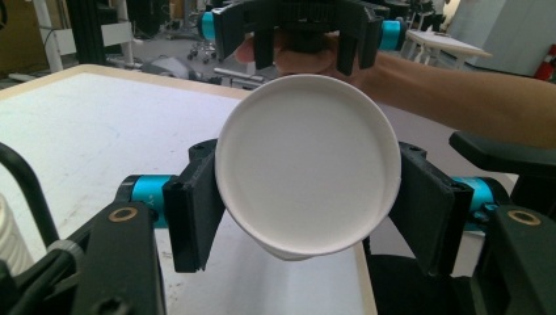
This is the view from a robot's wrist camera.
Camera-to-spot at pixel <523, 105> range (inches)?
About 11.5 in.
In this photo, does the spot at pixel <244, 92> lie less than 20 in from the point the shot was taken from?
No.
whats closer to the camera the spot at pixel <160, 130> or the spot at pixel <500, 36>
It's the spot at pixel <160, 130>.
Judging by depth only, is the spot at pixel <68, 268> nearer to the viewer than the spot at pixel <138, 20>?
Yes.
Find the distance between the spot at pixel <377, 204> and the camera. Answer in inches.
The depth is 3.1 in.
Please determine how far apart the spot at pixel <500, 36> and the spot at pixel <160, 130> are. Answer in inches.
I'd say 195.1 in.
